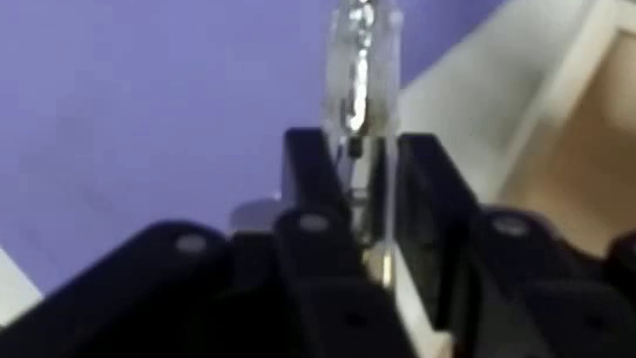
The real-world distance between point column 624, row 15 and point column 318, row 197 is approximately 13 cm.
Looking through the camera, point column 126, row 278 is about 11 cm away.
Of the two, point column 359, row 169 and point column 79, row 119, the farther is point column 79, row 119.
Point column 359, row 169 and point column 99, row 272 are 7 cm apart.
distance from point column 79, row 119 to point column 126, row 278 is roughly 17 cm
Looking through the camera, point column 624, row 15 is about 23 cm away.
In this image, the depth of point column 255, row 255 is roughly 13 cm.
